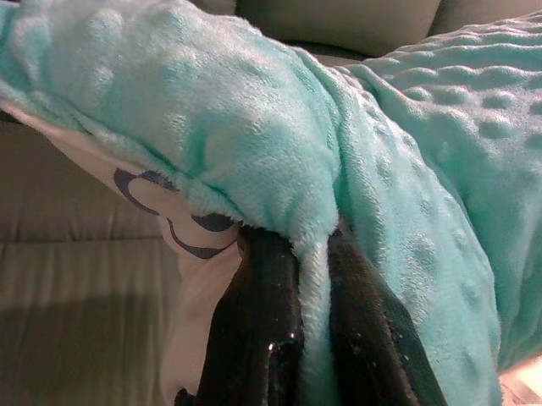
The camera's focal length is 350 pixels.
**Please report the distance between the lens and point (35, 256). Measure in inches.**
The camera is separated from point (35, 256) by 18.8 inches.

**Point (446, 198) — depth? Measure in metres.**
In camera coordinates, point (446, 198) has a depth of 0.132 metres.

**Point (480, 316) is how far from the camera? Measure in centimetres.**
The range from the camera to point (480, 316) is 10.8 centimetres.

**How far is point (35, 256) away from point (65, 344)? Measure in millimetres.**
The real-world distance between point (35, 256) and point (65, 344) is approximately 151 millimetres.

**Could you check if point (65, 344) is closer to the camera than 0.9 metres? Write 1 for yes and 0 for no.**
1

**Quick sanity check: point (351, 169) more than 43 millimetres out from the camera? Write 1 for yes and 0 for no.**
1

